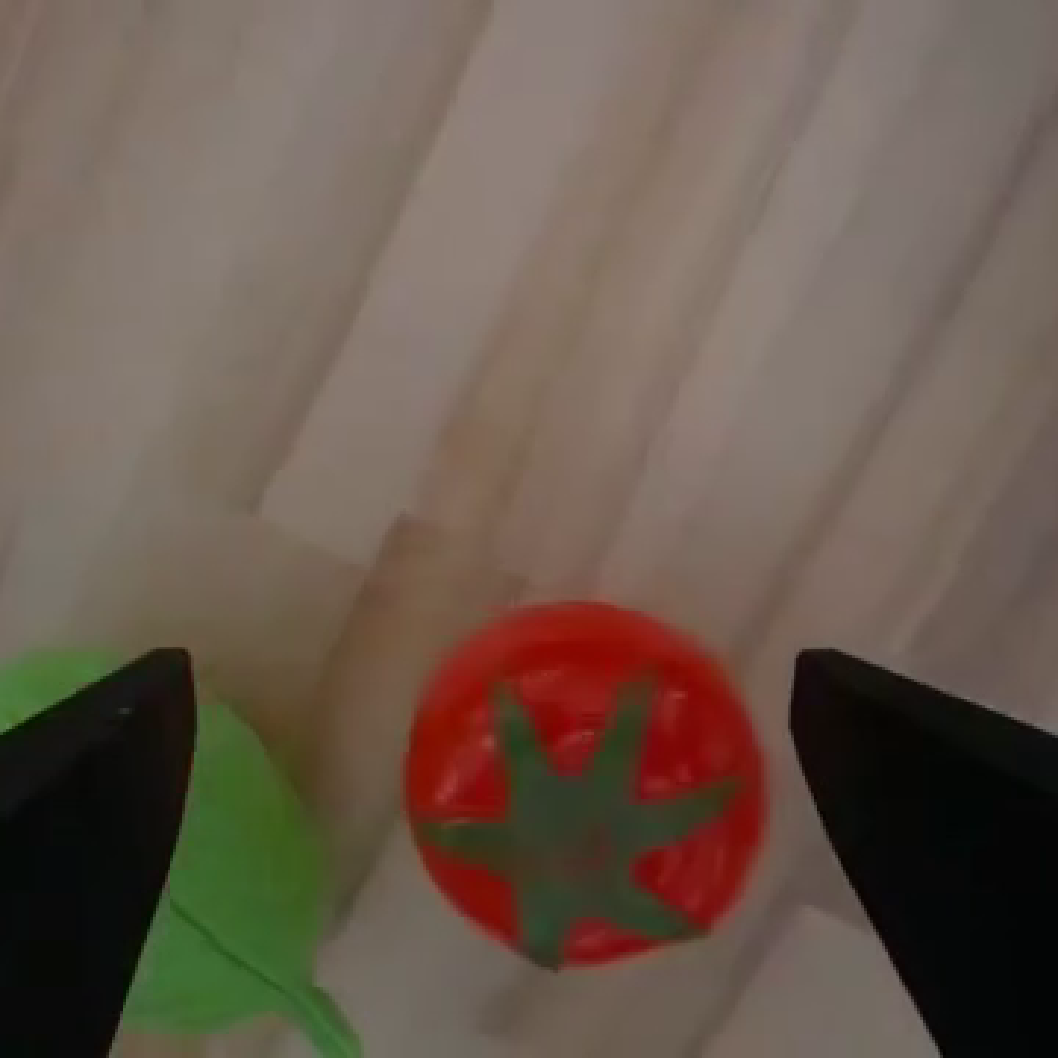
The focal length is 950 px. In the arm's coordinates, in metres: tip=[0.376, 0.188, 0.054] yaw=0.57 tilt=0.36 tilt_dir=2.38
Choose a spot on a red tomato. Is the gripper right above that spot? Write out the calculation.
Red tomato: pixel (586, 780)
Where the gripper would land: (499, 676)
Gap right in the image ≈ 0.012 m
Gap up in the image ≈ -0.013 m
Image right, in the arm's axes = (cos(yaw), sin(yaw)) = (cos(0.57), sin(0.57)) = (0.842, 0.540)
Image up, in the arm's axes = (-sin(yaw), cos(yaw)) = (-0.540, 0.842)
Move = gap right × image right + gap up × image up = 0.012 × (0.842, 0.540) + (-0.013) × (-0.540, 0.842) = (0.017, -0.004) m
New position = tip + move = (0.376, 0.188) + (0.017, -0.004) = (0.393, 0.184) m
Length of the move = √(0.017² + (-0.004)²) = 0.017 m
Lined up (within 0.02 m)? 0.017 < 0.02, so yes
